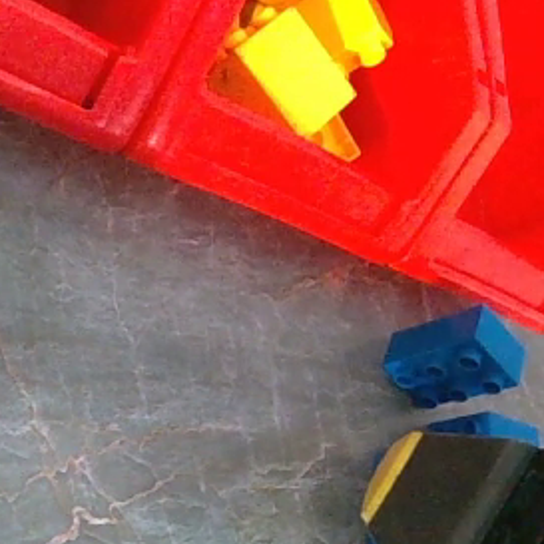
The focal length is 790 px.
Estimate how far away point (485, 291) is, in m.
0.341
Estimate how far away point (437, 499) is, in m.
0.238
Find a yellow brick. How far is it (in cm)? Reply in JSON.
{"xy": [345, 16], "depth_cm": 28.8}
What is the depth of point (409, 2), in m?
0.311
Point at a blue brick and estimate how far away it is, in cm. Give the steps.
Location: (465, 355)
Edge pixels: (392, 379), (517, 340)
Size in the image = sqrt((517 - 392)^2 + (379 - 340)^2) = 131 px
Physical size ≈ 5.3 cm
Depth = focal length * physical size / size in the image = 790 * 5.3 / 131 = 32.0 cm
